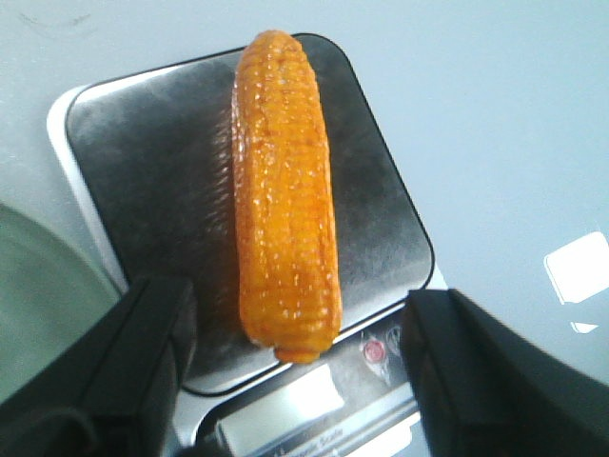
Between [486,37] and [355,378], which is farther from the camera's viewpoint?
[486,37]

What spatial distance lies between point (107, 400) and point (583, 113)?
357mm

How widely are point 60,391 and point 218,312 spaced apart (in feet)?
0.396

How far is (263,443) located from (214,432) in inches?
0.85

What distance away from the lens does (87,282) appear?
0.189 metres

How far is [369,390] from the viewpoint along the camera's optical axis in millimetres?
220

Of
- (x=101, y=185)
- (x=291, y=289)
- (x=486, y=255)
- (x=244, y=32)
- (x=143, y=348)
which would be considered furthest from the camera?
(x=486, y=255)

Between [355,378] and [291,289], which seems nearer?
[291,289]

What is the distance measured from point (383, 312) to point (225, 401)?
0.266 feet

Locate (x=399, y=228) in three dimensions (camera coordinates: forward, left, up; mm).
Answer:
(227, -46, -11)

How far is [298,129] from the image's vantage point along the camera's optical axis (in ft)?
0.583

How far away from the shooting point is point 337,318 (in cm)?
17.1

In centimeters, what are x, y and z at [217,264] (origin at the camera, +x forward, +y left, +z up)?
(19.6, 3.7, -2.4)

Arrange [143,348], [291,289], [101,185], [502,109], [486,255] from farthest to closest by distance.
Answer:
[502,109] → [486,255] → [101,185] → [291,289] → [143,348]

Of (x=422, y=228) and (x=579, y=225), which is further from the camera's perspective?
(x=579, y=225)

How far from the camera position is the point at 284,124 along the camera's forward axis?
0.177 meters

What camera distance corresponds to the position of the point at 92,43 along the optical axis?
23.3cm

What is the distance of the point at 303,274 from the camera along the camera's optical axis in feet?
0.547

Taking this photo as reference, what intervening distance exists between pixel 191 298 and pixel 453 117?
0.772 feet

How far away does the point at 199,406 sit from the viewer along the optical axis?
19.6 cm

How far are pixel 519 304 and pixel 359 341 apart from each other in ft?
0.392

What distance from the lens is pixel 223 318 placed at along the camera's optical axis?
0.633ft

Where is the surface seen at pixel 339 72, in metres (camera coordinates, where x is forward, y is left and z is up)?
(0.233, -0.017, 0.067)
